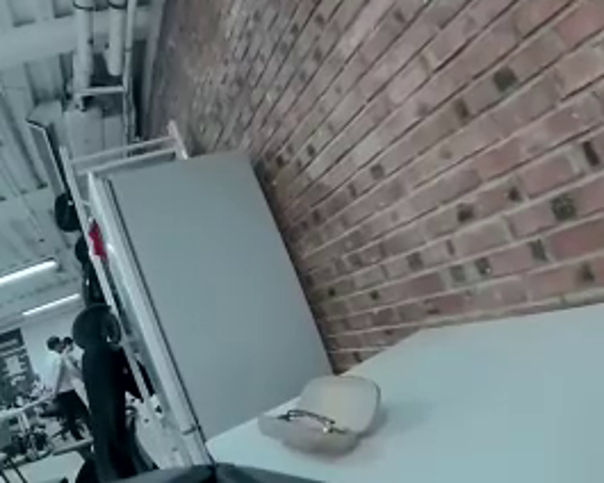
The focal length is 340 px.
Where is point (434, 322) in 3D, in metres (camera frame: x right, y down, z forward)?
(0.325, 0.186, 0.825)

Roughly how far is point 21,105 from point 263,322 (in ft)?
7.61

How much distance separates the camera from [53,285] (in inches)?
113.65

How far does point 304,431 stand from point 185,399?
61.1cm

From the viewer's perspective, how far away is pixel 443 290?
79.0 centimetres

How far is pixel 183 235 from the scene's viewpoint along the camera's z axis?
99.7cm

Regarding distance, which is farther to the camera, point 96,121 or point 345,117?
point 96,121

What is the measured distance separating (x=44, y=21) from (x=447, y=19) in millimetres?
2026

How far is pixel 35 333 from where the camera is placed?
2.80 metres

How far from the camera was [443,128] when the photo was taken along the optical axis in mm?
698

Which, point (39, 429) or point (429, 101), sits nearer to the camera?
point (429, 101)

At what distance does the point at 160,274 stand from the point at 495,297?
838mm

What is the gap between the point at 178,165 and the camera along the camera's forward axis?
1.07m

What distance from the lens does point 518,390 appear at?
15.21 inches

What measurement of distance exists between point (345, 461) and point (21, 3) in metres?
2.38

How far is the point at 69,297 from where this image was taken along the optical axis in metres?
2.96

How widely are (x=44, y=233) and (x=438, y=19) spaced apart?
139.10 inches

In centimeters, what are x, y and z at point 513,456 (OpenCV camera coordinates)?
(20.7, 18.6, 27.0)

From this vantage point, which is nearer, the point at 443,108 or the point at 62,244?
the point at 443,108

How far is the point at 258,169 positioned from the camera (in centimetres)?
129.7

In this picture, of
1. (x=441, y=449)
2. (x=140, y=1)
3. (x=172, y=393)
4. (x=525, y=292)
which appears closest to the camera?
(x=441, y=449)

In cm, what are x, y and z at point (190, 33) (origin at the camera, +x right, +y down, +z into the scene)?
(-44.7, -94.8, 139.7)

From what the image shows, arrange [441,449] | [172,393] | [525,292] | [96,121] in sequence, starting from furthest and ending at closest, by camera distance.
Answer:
1. [96,121]
2. [172,393]
3. [525,292]
4. [441,449]
